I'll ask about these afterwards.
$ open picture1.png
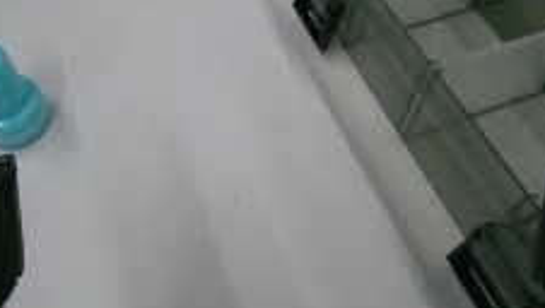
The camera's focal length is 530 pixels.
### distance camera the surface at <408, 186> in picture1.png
It's about 19.0 cm away.

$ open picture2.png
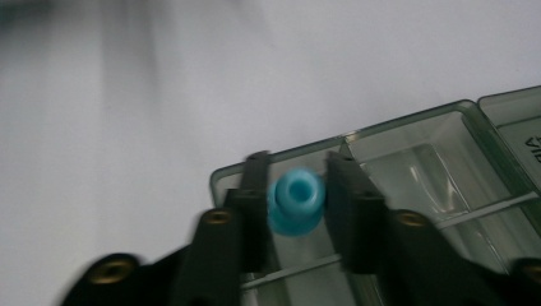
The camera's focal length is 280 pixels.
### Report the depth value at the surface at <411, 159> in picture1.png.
Looks like 19.5 cm.

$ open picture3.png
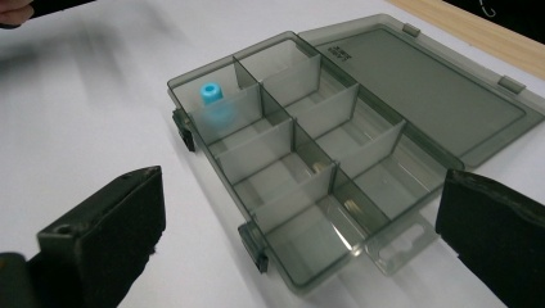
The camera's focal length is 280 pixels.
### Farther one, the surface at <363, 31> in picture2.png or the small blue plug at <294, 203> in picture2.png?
The farther one is the surface at <363, 31> in picture2.png.

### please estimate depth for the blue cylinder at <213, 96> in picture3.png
Its depth is about 23.1 cm.

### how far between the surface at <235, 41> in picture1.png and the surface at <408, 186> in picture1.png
Looks like 9.2 cm.

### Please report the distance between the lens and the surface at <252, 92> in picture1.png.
Looks like 20.7 cm.

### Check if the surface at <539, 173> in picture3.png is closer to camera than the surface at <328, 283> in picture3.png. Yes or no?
No

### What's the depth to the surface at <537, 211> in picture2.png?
The surface at <537, 211> in picture2.png sits about 11.4 cm away.

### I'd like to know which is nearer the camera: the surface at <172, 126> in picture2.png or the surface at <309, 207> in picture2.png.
The surface at <309, 207> in picture2.png.

